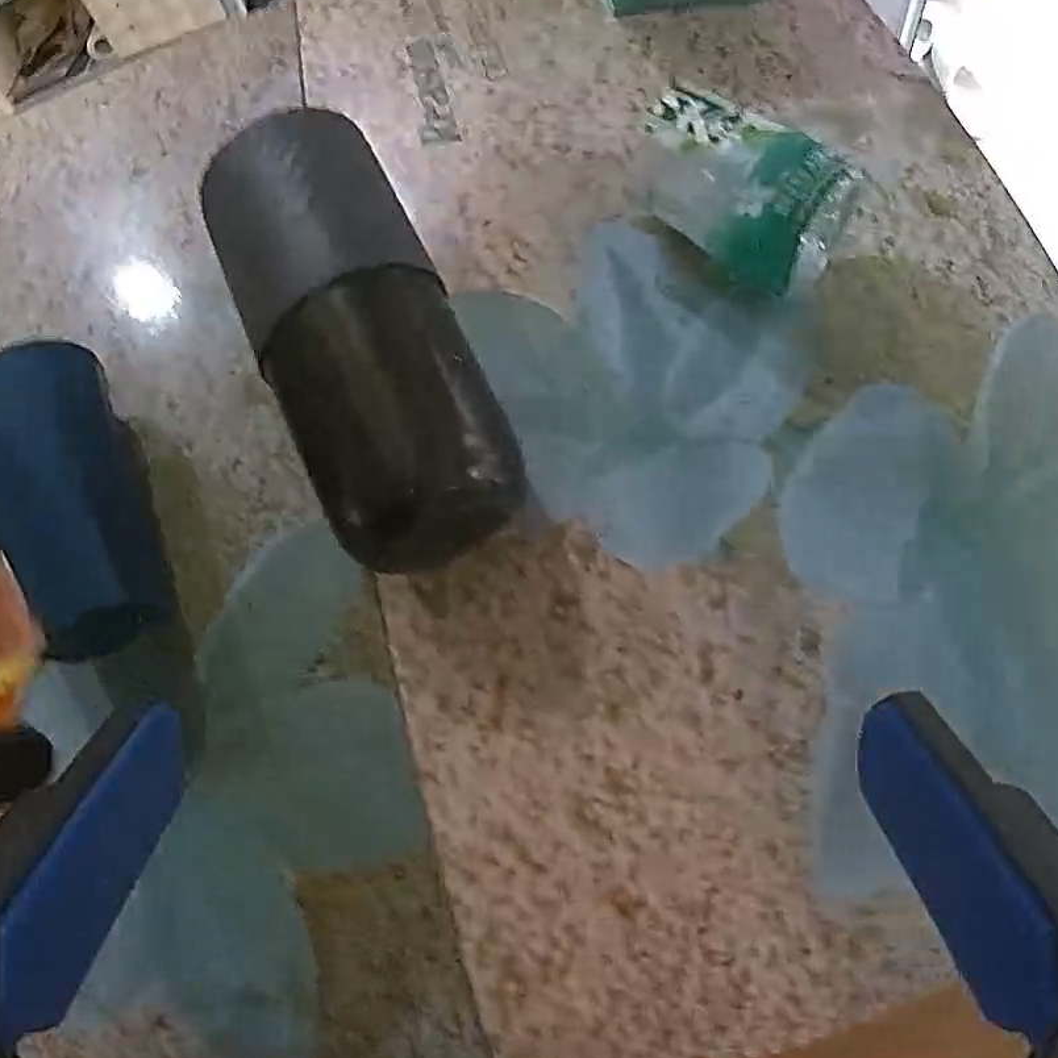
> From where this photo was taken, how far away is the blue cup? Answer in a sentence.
It's 264 mm away.
